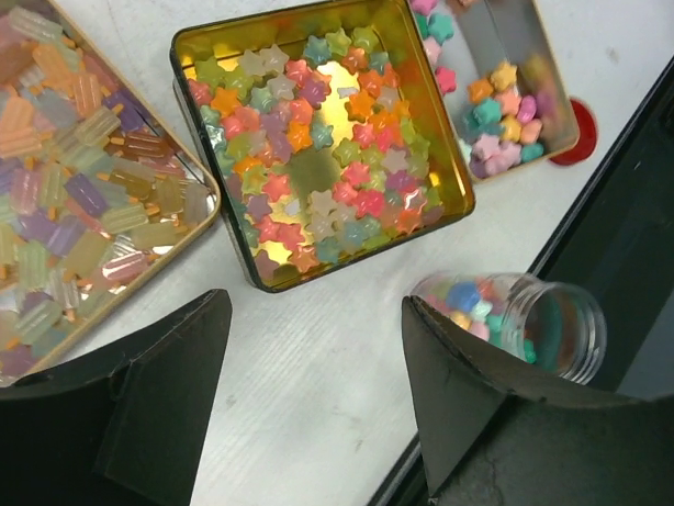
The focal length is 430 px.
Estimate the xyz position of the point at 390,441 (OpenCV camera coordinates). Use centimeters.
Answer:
(4.3, 15.1, 34.4)

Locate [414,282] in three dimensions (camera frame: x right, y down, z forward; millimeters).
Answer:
(64, 24, 357)

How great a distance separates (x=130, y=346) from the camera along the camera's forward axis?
9.4 centimetres

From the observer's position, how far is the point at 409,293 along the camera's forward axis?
0.353 meters

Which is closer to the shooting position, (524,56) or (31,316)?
(31,316)

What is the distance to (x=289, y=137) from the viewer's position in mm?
318

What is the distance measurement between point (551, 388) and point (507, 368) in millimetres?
13

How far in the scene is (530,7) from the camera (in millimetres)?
352

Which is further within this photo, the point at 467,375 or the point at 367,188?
the point at 367,188

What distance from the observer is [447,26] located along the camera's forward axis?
0.358 m

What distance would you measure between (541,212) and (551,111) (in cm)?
8.9

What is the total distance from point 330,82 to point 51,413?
31.8cm

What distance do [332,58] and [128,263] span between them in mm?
212

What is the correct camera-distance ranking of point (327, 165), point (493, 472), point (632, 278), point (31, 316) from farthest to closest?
point (632, 278), point (327, 165), point (31, 316), point (493, 472)

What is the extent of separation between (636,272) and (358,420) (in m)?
0.322

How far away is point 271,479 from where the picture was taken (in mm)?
313

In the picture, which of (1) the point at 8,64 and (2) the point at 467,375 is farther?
(1) the point at 8,64

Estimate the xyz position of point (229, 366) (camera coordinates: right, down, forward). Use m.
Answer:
(-0.077, 0.081, 0.307)

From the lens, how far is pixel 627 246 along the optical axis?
0.434 m

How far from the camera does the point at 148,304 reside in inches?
11.49

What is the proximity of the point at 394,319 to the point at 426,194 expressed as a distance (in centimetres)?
10.3

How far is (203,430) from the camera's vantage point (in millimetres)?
122

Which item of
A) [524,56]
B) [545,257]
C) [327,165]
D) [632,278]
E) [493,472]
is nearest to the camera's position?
[493,472]
